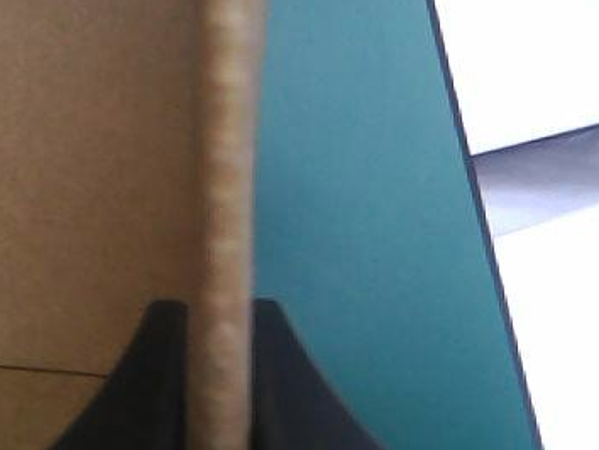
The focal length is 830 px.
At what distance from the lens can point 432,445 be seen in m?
0.257

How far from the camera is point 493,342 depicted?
0.257 m

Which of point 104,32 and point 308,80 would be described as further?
point 308,80

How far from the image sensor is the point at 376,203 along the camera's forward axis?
244 mm

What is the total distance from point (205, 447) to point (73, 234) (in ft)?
0.346

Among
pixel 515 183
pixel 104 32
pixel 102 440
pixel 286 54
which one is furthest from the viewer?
pixel 515 183

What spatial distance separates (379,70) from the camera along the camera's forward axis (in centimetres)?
23.9

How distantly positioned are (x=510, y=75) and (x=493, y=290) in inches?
9.20

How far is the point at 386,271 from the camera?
0.247m

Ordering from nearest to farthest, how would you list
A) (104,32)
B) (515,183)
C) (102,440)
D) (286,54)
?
(102,440) → (104,32) → (286,54) → (515,183)

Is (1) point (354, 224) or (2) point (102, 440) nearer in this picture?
(2) point (102, 440)

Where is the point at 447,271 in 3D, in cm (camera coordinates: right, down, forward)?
(4.2, 1.3, 25.1)

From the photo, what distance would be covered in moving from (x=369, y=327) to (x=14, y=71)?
0.127 meters

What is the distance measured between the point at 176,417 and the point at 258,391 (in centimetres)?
1.0

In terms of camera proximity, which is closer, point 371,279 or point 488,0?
point 371,279

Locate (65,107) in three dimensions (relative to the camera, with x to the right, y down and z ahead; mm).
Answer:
(-50, -25, 175)

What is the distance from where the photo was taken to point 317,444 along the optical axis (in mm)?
85

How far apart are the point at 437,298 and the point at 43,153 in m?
0.125

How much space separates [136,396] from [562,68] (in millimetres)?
420

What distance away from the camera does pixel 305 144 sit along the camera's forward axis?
238 millimetres

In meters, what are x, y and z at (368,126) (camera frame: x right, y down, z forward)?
(0.020, -0.028, 0.240)

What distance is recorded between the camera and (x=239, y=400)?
90mm

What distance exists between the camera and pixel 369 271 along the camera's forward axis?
246 millimetres
